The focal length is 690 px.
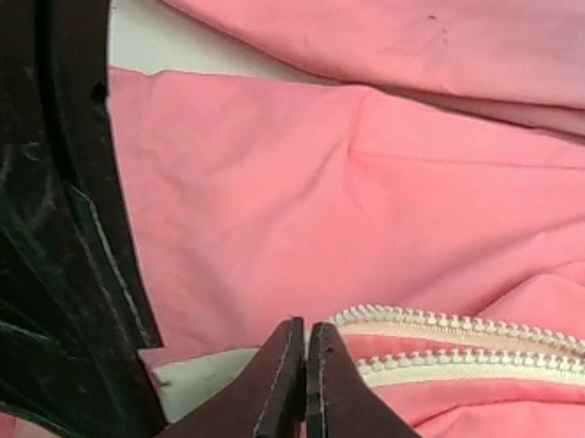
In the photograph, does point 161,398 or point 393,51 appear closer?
point 161,398

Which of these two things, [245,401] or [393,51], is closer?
[245,401]

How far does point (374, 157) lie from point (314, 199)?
37mm

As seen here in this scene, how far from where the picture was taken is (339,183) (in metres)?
0.279

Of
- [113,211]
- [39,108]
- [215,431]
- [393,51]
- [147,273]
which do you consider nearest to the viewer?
[215,431]

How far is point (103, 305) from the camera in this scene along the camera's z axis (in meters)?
0.142

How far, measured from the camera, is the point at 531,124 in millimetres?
326

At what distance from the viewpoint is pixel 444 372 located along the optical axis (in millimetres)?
184

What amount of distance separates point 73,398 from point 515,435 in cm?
12.3

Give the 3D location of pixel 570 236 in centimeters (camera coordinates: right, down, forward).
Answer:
(10.8, 0.7, 26.2)

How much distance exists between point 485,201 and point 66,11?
0.193m

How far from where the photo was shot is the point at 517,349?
19.5 centimetres

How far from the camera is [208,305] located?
9.82 inches

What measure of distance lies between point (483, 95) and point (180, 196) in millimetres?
154

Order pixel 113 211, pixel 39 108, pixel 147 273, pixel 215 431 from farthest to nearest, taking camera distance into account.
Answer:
1. pixel 147 273
2. pixel 113 211
3. pixel 39 108
4. pixel 215 431

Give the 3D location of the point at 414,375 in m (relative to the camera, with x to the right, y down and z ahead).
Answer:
(0.033, 0.042, 0.181)

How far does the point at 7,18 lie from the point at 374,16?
0.253 metres

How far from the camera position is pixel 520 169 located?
11.39 inches

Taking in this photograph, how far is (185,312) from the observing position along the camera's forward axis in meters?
0.250

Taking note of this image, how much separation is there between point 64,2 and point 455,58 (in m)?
0.242

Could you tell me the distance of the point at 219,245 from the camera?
25.6cm

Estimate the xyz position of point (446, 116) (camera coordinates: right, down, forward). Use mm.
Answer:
(69, -46, 309)

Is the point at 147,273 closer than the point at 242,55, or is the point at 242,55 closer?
the point at 147,273
